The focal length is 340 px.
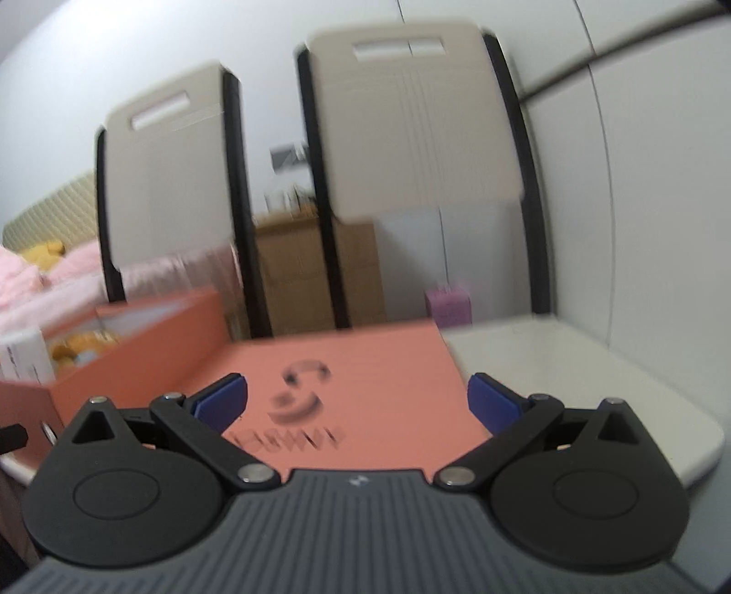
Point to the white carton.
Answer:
(23,361)

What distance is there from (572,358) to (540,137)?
0.33 m

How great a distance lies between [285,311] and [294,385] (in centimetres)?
68.2

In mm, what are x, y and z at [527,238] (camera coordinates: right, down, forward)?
(268, -88, 481)

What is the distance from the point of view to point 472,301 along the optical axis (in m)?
1.06

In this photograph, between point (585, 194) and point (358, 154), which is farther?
point (358, 154)

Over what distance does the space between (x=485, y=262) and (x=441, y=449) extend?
742 millimetres

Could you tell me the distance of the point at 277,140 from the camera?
126.5 cm

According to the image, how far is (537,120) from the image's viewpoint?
421mm

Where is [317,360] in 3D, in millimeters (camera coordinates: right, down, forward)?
(-43, 75, 383)

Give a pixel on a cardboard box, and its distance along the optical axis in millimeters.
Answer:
(315,274), 972 millimeters

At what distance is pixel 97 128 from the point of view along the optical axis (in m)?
1.22

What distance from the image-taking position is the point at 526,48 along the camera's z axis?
379 millimetres

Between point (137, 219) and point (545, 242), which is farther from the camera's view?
point (137, 219)

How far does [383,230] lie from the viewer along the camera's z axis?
4.478ft

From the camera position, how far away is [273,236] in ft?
3.07

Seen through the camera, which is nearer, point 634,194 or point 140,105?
point 634,194

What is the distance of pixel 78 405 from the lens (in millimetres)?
197

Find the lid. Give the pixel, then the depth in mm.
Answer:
(366, 379), 327 mm

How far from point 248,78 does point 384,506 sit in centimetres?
155.7

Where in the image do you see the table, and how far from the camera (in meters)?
[571,379], 0.300 meters
